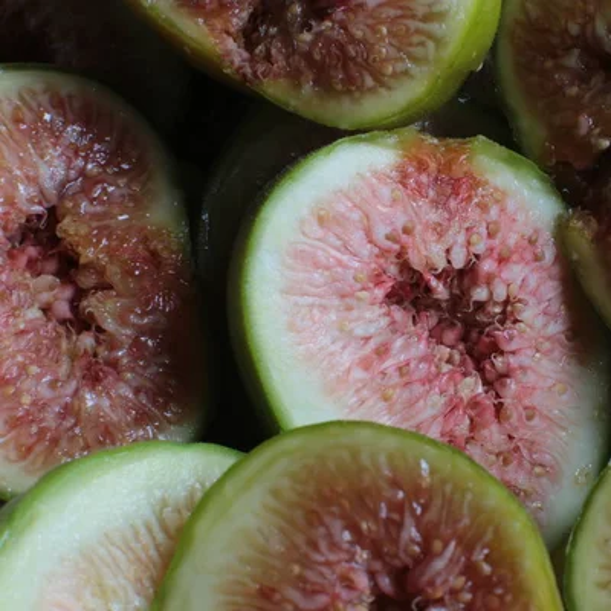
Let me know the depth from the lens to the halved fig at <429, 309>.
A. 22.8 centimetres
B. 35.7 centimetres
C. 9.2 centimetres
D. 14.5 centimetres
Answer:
D
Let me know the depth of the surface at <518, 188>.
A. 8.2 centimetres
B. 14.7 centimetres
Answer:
B
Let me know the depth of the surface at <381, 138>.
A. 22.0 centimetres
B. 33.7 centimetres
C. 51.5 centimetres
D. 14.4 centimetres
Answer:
D
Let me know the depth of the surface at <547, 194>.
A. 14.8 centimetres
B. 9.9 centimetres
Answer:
A
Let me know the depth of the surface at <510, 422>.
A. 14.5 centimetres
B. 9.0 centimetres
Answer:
A
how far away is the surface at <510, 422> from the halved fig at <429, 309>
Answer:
1.4 centimetres.
